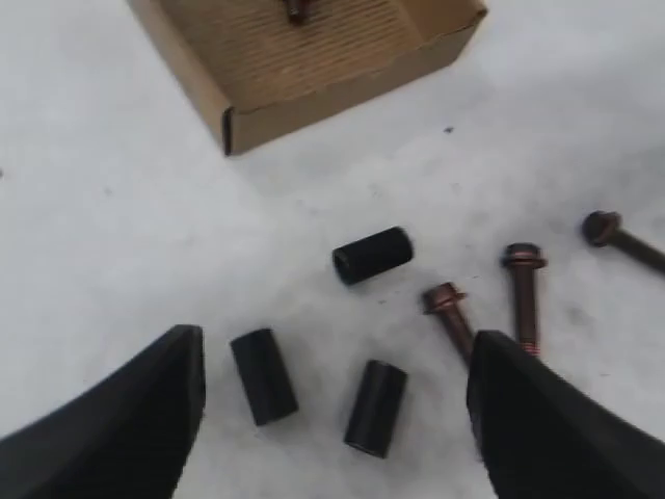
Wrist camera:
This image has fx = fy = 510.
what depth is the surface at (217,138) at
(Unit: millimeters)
around 233 millimeters

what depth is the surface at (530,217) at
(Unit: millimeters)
around 258 millimeters

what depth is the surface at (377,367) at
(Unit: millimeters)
around 202 millimeters

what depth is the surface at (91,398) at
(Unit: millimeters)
around 83 millimeters

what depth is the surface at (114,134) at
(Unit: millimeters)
around 231 millimeters

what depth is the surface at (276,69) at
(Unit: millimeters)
around 260 millimeters

